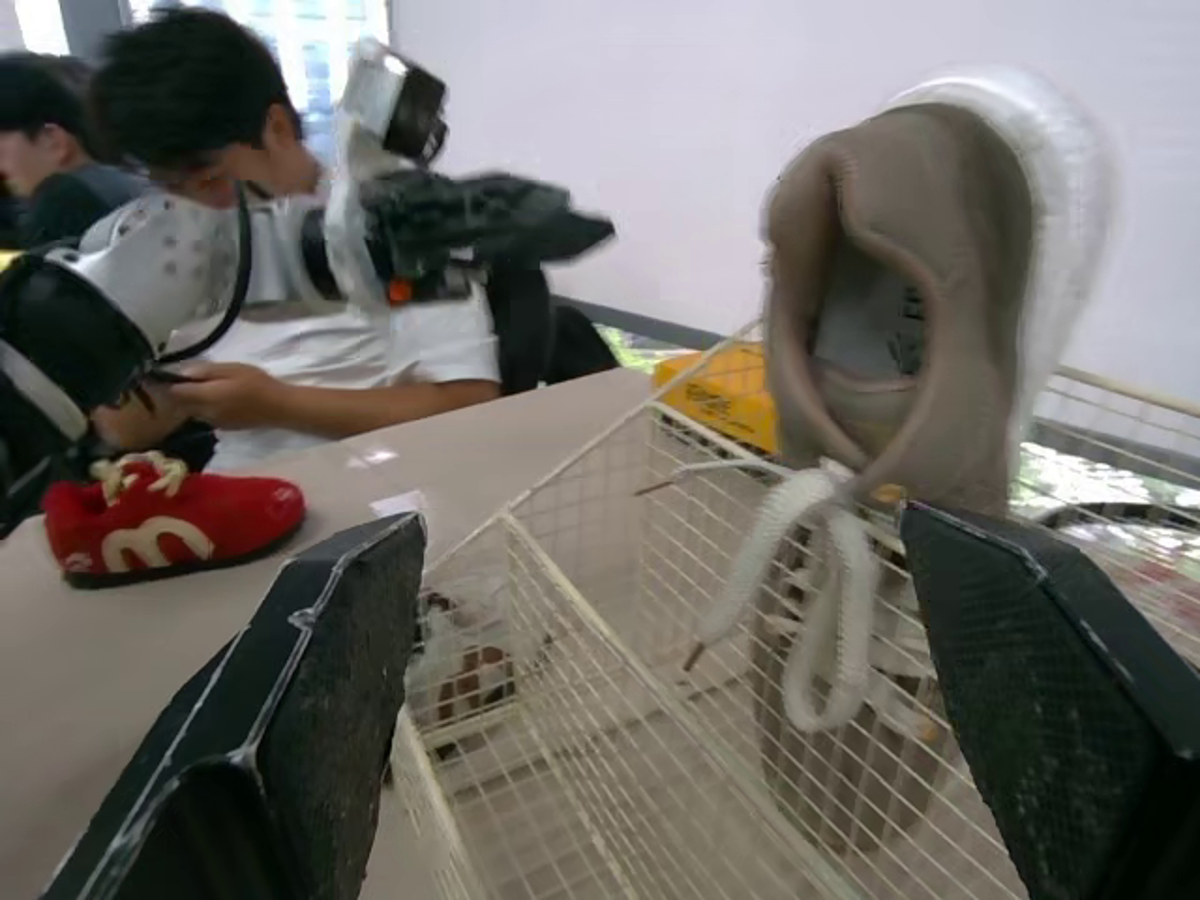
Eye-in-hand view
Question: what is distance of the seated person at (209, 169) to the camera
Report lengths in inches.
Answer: 35.3 inches

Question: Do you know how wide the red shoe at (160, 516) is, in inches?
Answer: 3.2 inches

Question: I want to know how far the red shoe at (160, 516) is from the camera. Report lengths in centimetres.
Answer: 49.3 centimetres

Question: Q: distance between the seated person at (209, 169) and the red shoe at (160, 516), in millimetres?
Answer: 591 millimetres

